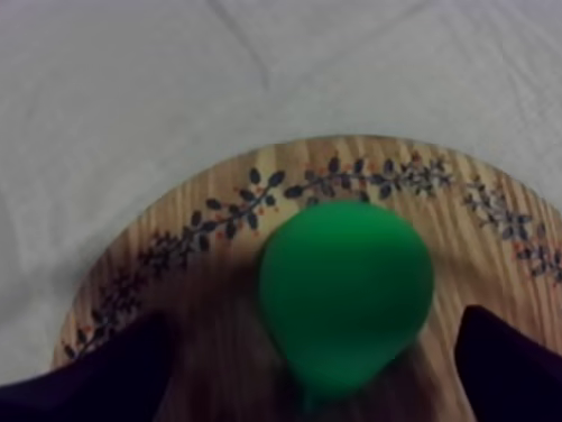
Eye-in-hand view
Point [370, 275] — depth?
6.7 inches
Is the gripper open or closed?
It is open.
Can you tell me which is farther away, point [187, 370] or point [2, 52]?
Point [2, 52]
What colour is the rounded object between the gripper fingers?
It is green.
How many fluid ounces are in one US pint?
16 fluid ounces
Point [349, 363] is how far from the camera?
6.7 inches
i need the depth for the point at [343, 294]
6.7 inches
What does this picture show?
A smooth, rounded object with a tapered end sits on a round wood-patterned surface with a leafy border, between two dark gripper fingers.
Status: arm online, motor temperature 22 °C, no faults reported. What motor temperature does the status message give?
The motor temperature is given as 22 °C.
